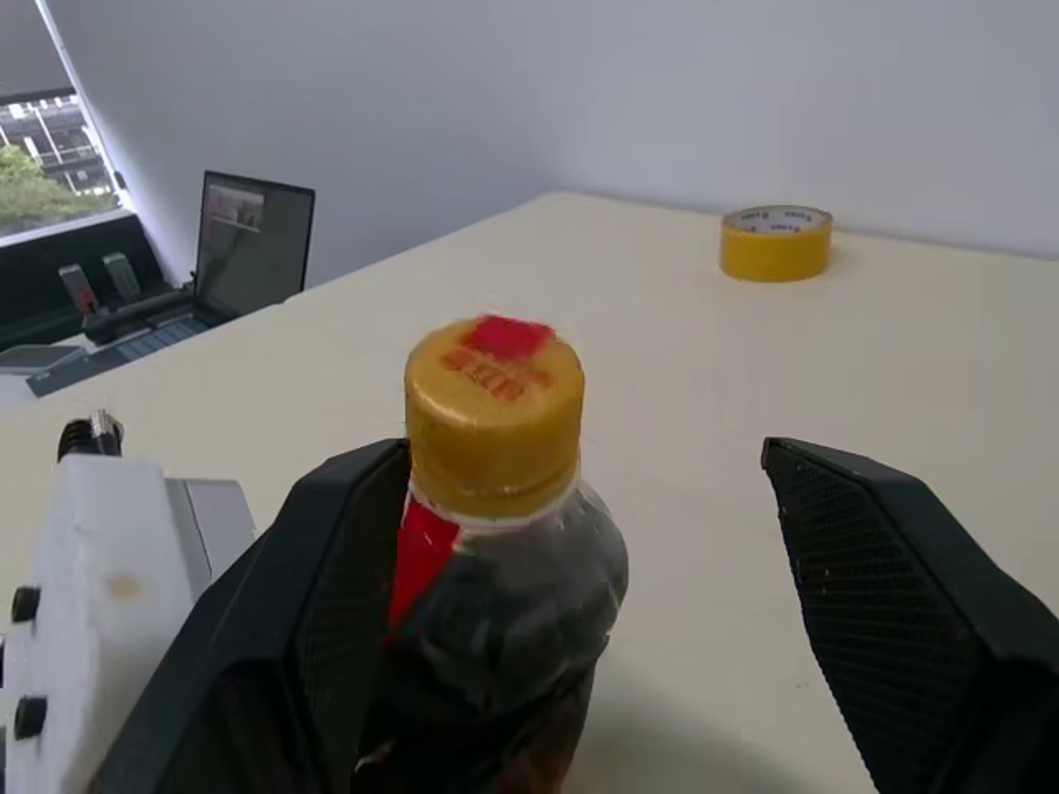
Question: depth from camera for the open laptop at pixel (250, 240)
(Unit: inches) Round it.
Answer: 36 inches

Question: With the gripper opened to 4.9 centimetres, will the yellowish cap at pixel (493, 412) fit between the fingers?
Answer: yes

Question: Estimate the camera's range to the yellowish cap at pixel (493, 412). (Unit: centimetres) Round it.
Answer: 9 centimetres

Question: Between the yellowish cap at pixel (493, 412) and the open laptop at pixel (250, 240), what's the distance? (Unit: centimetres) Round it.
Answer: 94 centimetres

